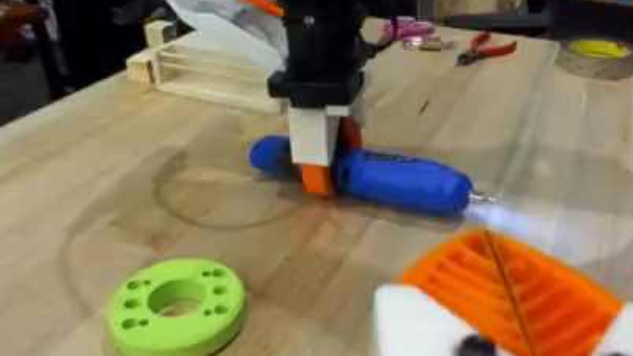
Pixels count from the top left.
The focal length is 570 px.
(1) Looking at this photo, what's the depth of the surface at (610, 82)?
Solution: about 75.5 centimetres
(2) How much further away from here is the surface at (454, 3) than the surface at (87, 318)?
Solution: about 111.6 centimetres
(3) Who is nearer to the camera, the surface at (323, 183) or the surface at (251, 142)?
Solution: the surface at (323, 183)
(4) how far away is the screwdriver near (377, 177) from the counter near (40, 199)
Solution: about 30.7 centimetres
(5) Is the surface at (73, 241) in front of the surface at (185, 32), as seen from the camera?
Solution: yep
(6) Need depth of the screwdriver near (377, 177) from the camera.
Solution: about 49.8 centimetres
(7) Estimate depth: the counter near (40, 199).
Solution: about 53.7 centimetres
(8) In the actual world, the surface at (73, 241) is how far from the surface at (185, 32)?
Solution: about 43.8 centimetres
